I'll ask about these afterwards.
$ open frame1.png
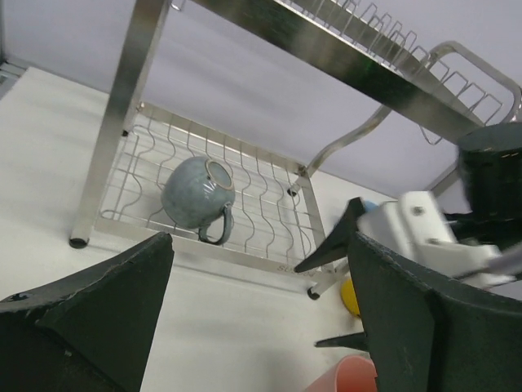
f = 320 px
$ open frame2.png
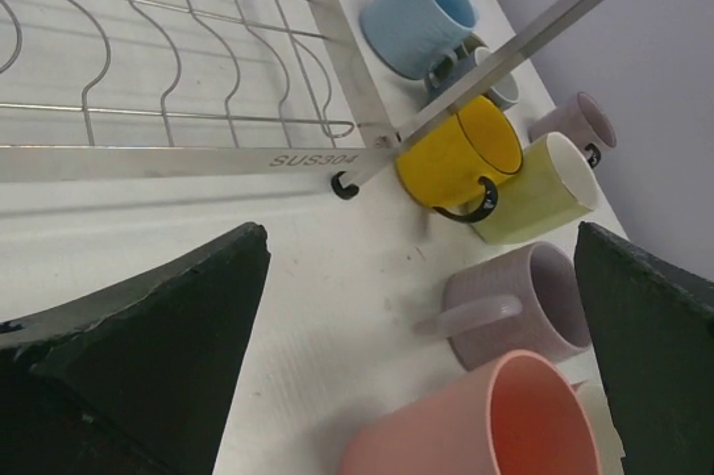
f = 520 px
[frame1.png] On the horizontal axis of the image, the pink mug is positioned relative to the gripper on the right.
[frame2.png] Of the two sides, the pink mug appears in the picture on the right.
